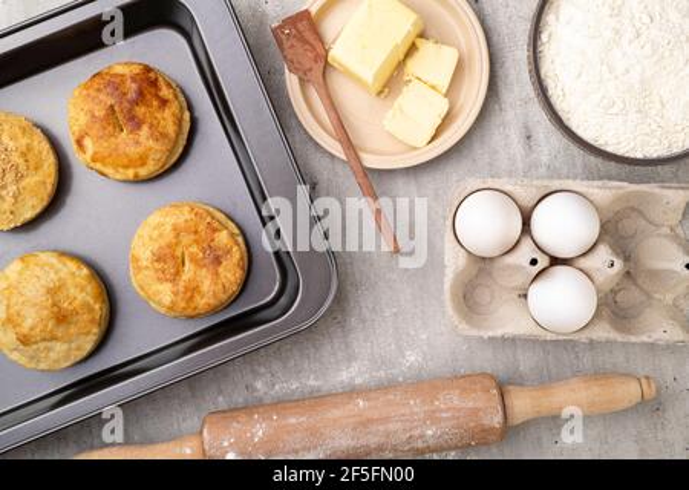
Question: Range to the rolling pin handle seen at (x=577, y=397)? Use centimeters. No need to be exact. Number only.
Answer: 74

Question: Need depth of the butter cube seen at (x=417, y=114) from the camera. Use centimeters. No need to be exact. Number only.
Answer: 76

Question: For this image, determine the depth of the white egg seen at (x=562, y=300). Use centimeters. No need to be exact. Number only.
Answer: 71

